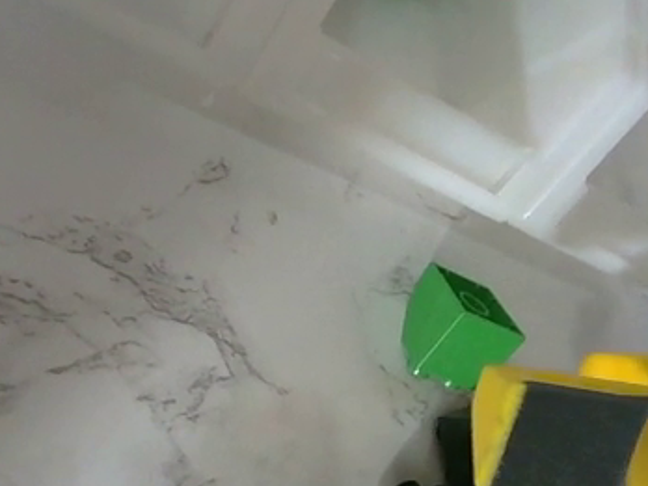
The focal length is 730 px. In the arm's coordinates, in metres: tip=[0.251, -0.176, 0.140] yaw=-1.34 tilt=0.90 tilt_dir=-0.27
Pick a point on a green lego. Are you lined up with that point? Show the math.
Green lego: pixel (459, 328)
Where the gripper would land if lowered straight down: (22, 420)
Offset right in the image: about 0.139 m
Offset up in the image: about 0.032 m
Image right, in the arm's axes = (cos(yaw), sin(yaw)) = (cos(-1.34), sin(-1.34)) = (0.229, -0.973)
Image up, in the arm's axes = (-sin(yaw), cos(yaw)) = (0.973, 0.229)
Move = offset right * image right + offset up * image up = 0.139 * (0.229, -0.973) + 0.032 * (0.973, 0.229) = (0.063, -0.128) m
New position = tip + move = (0.251, -0.176) + (0.063, -0.128) = (0.314, -0.304) m
Distance to move = sqrt(0.063^2 + (-0.128)^2) = 0.143 m
Lined up (within 0.02 m)? 0.143 >= 0.02, so no
